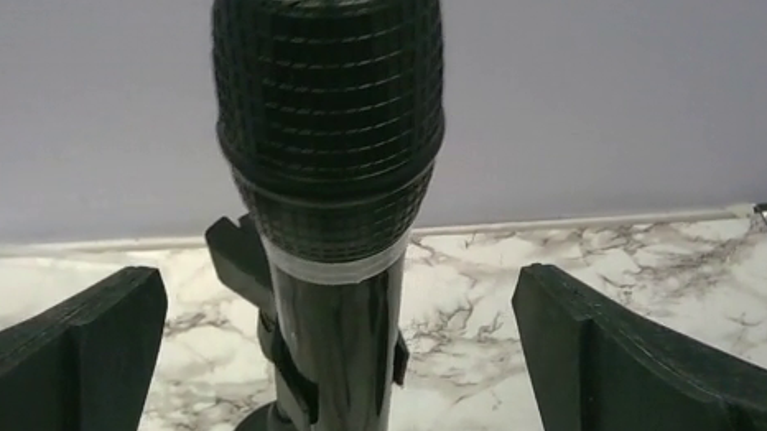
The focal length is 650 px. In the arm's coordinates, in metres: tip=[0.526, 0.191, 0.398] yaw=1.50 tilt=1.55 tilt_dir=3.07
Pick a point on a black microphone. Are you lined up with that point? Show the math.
Black microphone: pixel (330, 71)
Spot straight below the gripper: (338, 283)
Gap right in the image: about -0.002 m
Gap up in the image: about 0.001 m
Image right, in the arm's axes = (cos(yaw), sin(yaw)) = (cos(1.50), sin(1.50)) = (0.071, 0.997)
Image up, in the arm's axes = (-sin(yaw), cos(yaw)) = (-0.997, 0.071)
Move = gap right * image right + gap up * image up = -0.002 * (0.071, 0.997) + 0.001 * (-0.997, 0.071) = (-0.001, -0.002) m
New position = tip + move = (0.526, 0.191) + (-0.001, -0.002) = (0.525, 0.189) m
Length of the move = sqrt((-0.001)^2 + (-0.002)^2) = 0.002 m
Lined up (within 0.02 m)? 0.002 < 0.02, so yes
